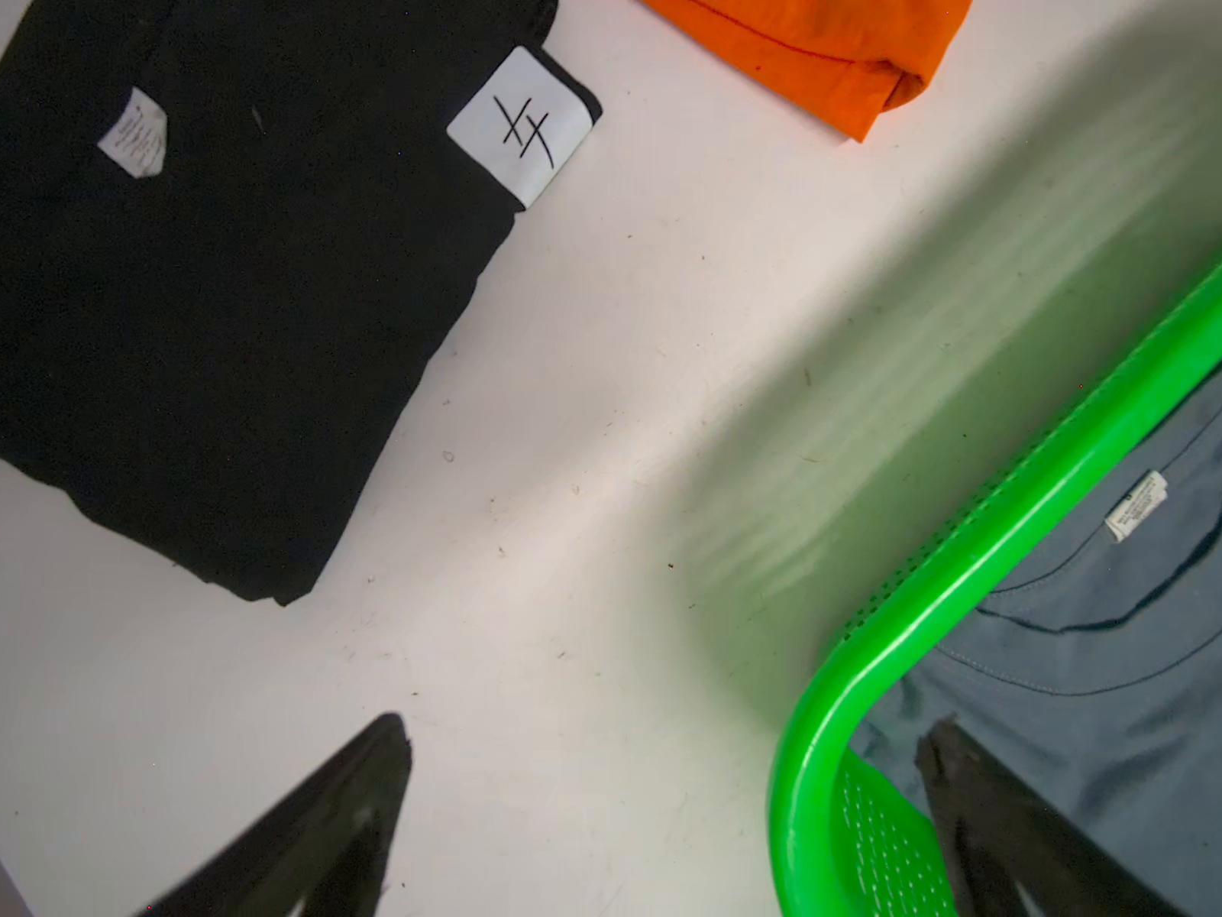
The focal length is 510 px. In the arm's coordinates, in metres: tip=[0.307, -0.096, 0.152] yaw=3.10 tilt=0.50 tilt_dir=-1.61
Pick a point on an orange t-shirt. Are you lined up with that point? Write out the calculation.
Orange t-shirt: at (845, 55)
Going straight down, the gripper lands at: (674, 577)
Gap right in the image ≈ 0.074 m
Gap up in the image ≈ 0.212 m
Image right, in the arm's axes = (cos(yaw), sin(yaw)) = (cos(3.10), sin(3.10)) = (-0.999, 0.042)
Image up, in the arm's axes = (-sin(yaw), cos(yaw)) = (-0.042, -0.999)
Move = gap right * image right + gap up * image up = 0.074 * (-0.999, 0.042) + 0.212 * (-0.042, -0.999) = (-0.083, -0.209) m
Goal = tip + move = (0.307, -0.096) + (-0.083, -0.209) = (0.224, -0.305) m
Distance to move = sqrt((-0.083)^2 + (-0.209)^2) = 0.225 m
Lined up (within 0.02 m)? 0.225 >= 0.02, so no
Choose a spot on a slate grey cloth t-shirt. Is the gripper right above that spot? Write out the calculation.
Slate grey cloth t-shirt: at (1181, 673)
Going straight down, the gripper lands at: (674, 577)
Gap right in the image ≈ 0.214 m
Gap up in the image ≈ -0.035 m
Image right, in the arm's axes = (cos(yaw), sin(yaw)) = (cos(3.10), sin(3.10)) = (-0.999, 0.042)
Image up, in the arm's axes = (-sin(yaw), cos(yaw)) = (-0.042, -0.999)
Move = gap right * image right + gap up * image up = 0.214 * (-0.999, 0.042) + (-0.035) * (-0.042, -0.999) = (-0.212, 0.044) m
Goal = tip + move = (0.307, -0.096) + (-0.212, 0.044) = (0.095, -0.052) m
Distance to move = sqrt((-0.212)^2 + 0.044^2) = 0.217 m
Lined up (within 0.02 m)? 0.217 >= 0.02, so no
